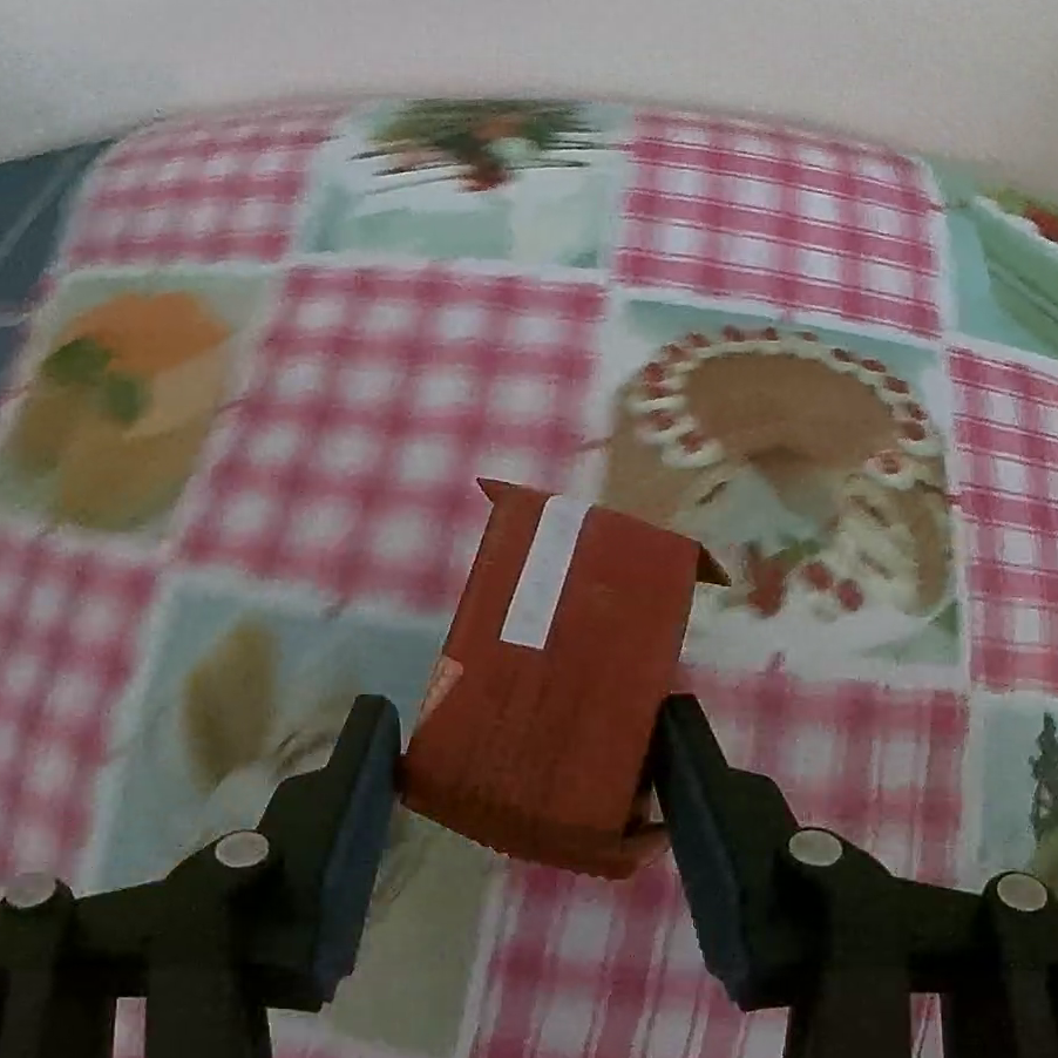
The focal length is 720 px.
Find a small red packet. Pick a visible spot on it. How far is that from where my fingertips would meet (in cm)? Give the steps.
Where the fingertips would meet: at (517, 716), depth ≈ 13.1 cm
Small red packet: at (557, 663), depth ≈ 11.7 cm
Forward = object depth - fingertip depth = 11.7 - 13.1 = -1.4 cm
Right of the fingertips ≈ 0.7 cm
Down from the fingertips ≈ -1.3 cm
Total distance = sqrt(forward^2 + right^2 + down^2) = sqrt((-1.4)^2 + 0.7^2 + (-1.3)^2) = 2.0 cm
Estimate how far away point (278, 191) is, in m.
0.261
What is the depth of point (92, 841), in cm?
17.5
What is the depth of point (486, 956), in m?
0.159
